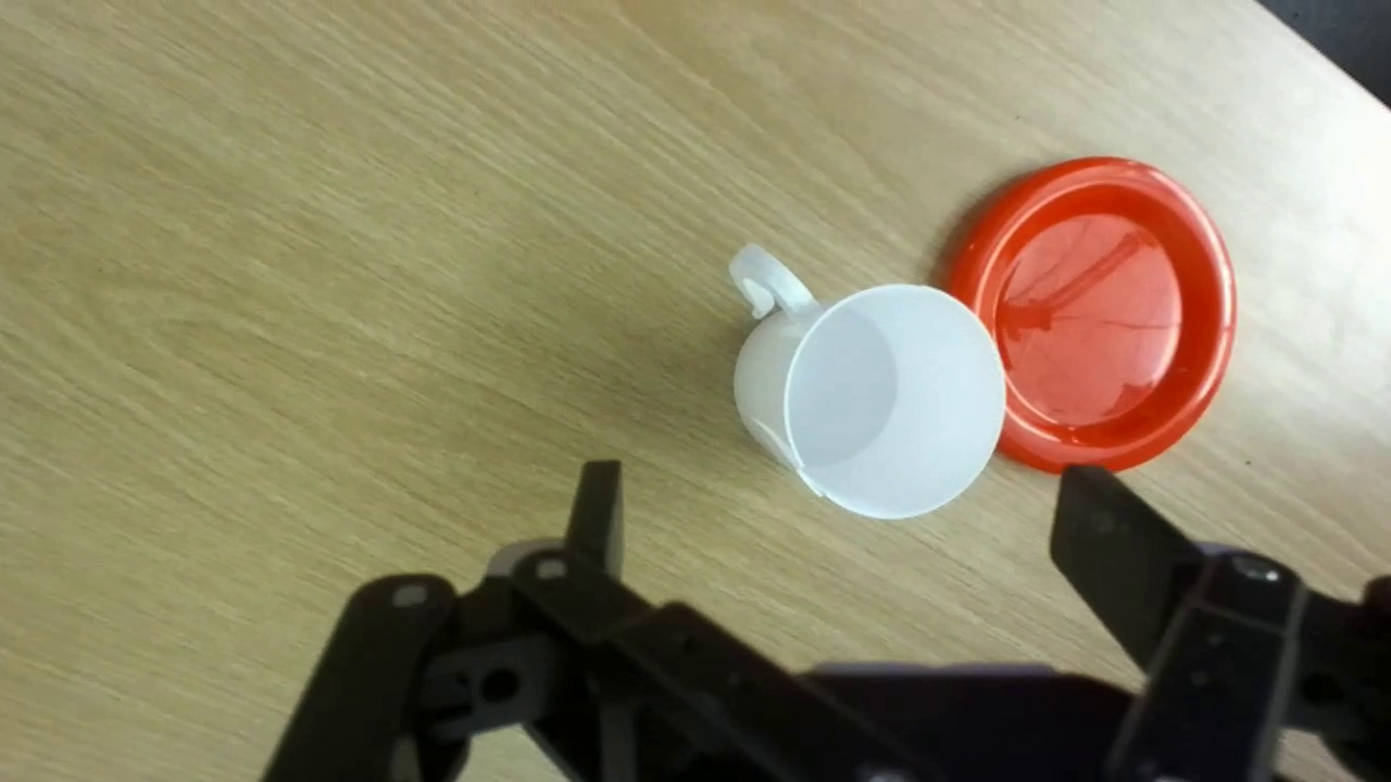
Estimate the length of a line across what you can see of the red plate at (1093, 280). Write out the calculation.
Real span: about 13.0 cm
Edges: (1054, 166), (1148, 459)
Span in pixels = sqrt((1148 - 1054)^2 + (459 - 166)^2) = 308 px
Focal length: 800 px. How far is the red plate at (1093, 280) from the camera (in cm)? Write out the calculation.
Depth = focal length * real span / span in pixels = 800 * 13.0 / 308 = 33.8 cm
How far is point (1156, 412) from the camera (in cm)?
34.1
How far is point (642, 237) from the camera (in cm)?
30.7
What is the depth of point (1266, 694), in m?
0.084
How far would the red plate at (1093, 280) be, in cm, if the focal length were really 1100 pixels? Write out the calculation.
Depth = focal length * real span / span in pixels = 1100 * 13.0 / 308 = 46.4 cm
